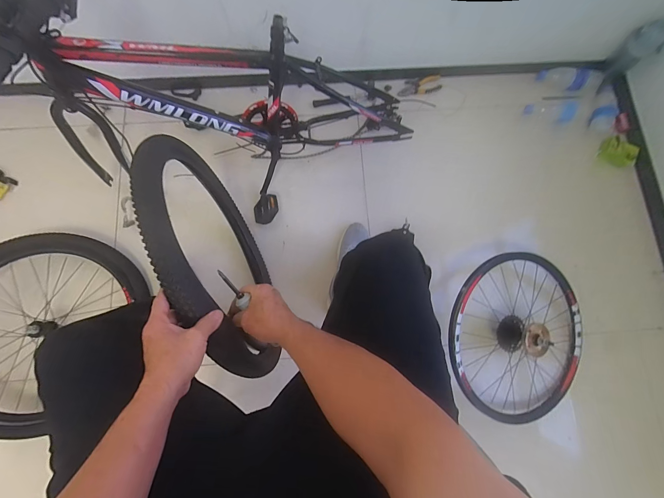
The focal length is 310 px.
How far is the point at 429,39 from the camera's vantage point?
3.145 ft

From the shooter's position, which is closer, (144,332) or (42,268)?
(144,332)

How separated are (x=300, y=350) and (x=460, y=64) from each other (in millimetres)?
1080

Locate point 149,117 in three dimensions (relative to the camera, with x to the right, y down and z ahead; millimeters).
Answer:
(-603, -434, 1020)

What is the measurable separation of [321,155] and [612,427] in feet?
4.28

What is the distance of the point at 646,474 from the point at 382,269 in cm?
110.4

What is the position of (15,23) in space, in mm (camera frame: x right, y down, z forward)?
(-462, -330, 451)

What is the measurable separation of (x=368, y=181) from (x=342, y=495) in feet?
2.59

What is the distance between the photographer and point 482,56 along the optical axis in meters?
1.00

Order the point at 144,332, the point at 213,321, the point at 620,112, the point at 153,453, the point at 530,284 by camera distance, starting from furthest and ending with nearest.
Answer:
the point at 620,112 → the point at 530,284 → the point at 213,321 → the point at 144,332 → the point at 153,453

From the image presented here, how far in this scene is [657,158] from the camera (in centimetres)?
83.9

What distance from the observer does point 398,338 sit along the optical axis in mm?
461

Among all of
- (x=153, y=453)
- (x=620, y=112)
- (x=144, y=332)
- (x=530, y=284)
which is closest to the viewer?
(x=153, y=453)

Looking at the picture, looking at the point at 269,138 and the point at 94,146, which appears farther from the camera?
the point at 94,146

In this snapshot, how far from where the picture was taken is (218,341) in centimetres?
65.8

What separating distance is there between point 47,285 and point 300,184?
780mm

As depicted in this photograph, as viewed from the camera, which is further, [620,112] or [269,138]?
[620,112]

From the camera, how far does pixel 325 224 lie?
101.4 cm

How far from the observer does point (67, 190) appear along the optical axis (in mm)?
956

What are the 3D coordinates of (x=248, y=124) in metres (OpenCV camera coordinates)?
(-0.233, -0.349, 0.862)

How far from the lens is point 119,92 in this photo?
670mm

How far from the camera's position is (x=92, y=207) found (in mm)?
935

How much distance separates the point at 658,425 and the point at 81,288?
1686mm
